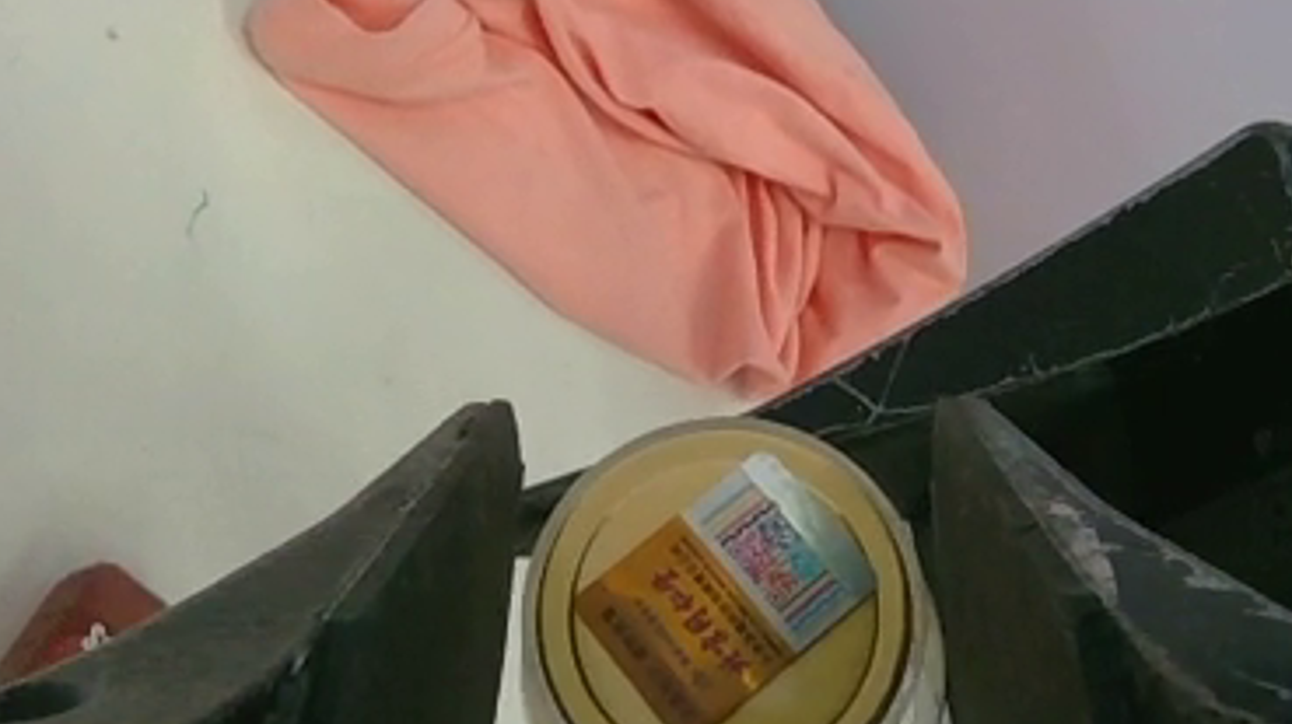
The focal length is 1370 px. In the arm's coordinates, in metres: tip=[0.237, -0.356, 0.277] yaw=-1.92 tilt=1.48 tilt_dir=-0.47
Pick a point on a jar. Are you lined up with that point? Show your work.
Jar: pixel (733, 659)
Going straight down, the gripper lands at: (721, 432)
Offset right in the picture ≈ -0.004 m
Offset up in the picture ≈ -0.027 m
Picture right, in the arm's axes = (cos(yaw), sin(yaw)) = (cos(-1.92), sin(-1.92)) = (-0.342, -0.940)
Picture up, in the arm's axes = (-sin(yaw), cos(yaw)) = (0.940, -0.342)
Move = offset right · picture right + offset up · picture up = -0.004 · (-0.342, -0.940) + (-0.027) · (0.940, -0.342) = (-0.024, 0.013) m
New position = tip + move = (0.237, -0.356) + (-0.024, 0.013) = (0.213, -0.343) m
Distance to move = √((-0.024)² + 0.013²) = 0.027 m
Lined up (within 0.02 m)? 0.027 ≥ 0.02, so no
